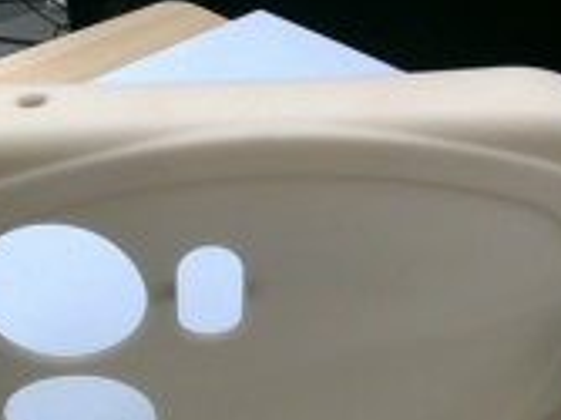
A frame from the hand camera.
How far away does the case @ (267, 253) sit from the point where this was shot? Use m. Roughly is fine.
0.08 metres, roughly.
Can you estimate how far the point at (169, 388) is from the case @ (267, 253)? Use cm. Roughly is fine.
Looks like 2 centimetres.
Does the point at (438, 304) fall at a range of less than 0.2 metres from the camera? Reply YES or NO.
YES
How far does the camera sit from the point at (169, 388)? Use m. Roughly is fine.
Somewhere near 0.09 metres.
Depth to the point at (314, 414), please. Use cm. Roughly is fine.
Looks like 9 centimetres.
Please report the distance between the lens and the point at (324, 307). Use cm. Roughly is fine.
About 8 centimetres.
